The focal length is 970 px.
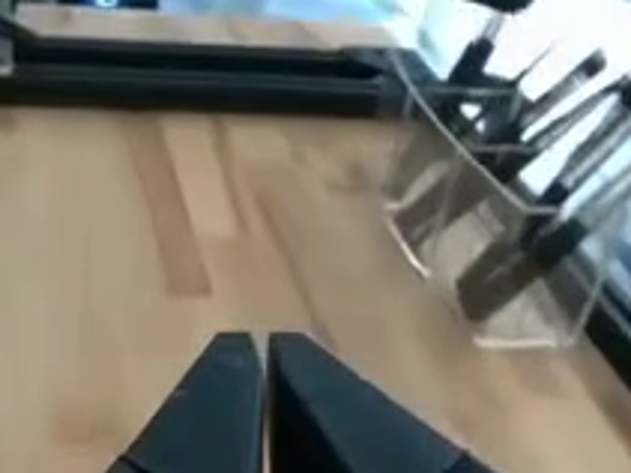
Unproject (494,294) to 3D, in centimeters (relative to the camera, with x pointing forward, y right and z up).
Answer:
(48.8, 8.5, -2.8)

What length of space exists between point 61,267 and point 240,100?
0.221 metres

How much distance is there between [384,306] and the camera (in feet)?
1.604

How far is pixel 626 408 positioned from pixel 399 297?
11.5 centimetres

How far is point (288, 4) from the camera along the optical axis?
125.11 inches

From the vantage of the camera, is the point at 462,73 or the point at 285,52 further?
the point at 285,52

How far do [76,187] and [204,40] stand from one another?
0.232 meters

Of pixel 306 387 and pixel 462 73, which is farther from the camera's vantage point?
pixel 462 73

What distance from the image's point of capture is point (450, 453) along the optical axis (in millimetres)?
79

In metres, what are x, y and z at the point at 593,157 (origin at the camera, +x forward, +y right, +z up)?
(0.482, 0.130, 0.038)

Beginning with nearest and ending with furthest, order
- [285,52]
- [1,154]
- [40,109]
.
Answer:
[1,154]
[40,109]
[285,52]

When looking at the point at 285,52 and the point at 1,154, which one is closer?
the point at 1,154

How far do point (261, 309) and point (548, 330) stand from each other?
0.457 ft

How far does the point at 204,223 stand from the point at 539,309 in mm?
177

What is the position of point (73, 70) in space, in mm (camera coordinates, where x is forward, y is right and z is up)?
(614, -157, 107)

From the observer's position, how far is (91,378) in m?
0.405

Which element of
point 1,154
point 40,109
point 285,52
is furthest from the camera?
point 285,52

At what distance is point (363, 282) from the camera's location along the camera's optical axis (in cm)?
50.3

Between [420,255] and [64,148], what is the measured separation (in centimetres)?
21.6

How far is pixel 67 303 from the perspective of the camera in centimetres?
44.2

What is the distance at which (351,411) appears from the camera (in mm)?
85

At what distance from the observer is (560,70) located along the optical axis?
1.734ft

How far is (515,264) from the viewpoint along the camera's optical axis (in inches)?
19.27
